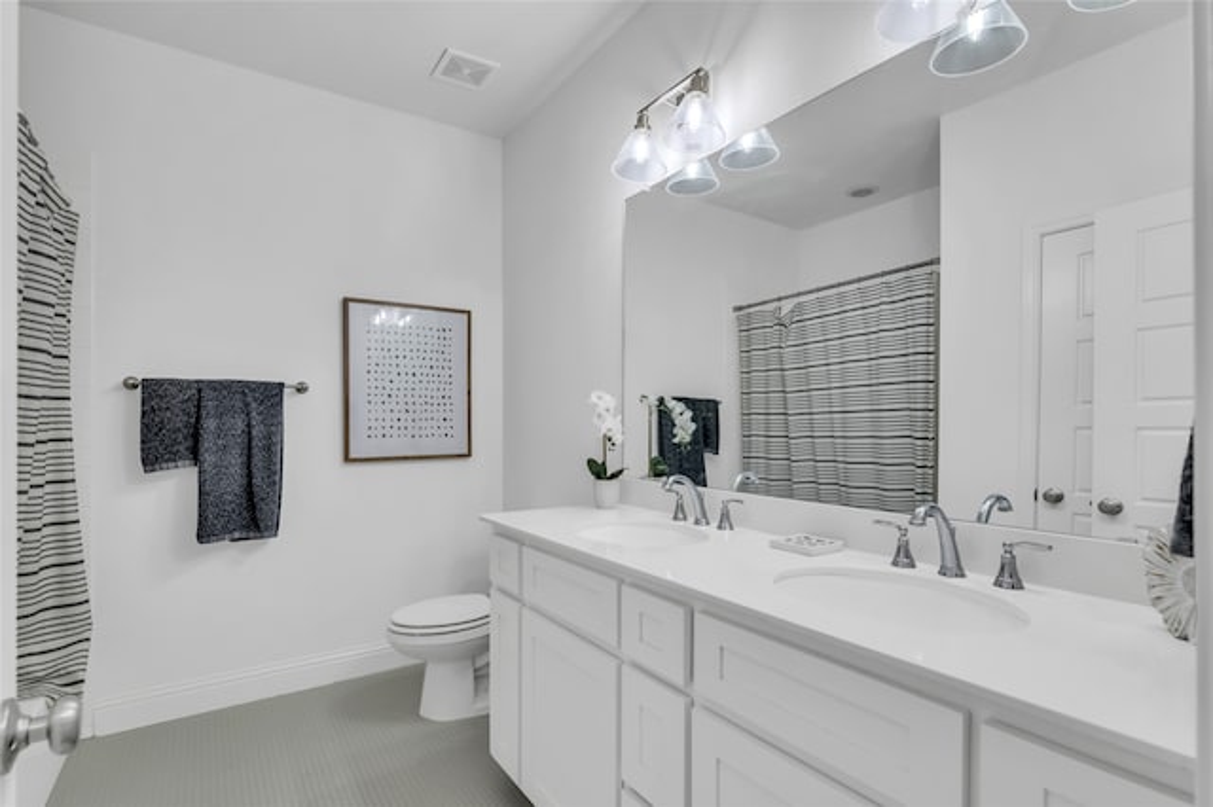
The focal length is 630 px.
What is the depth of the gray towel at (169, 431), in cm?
241.8
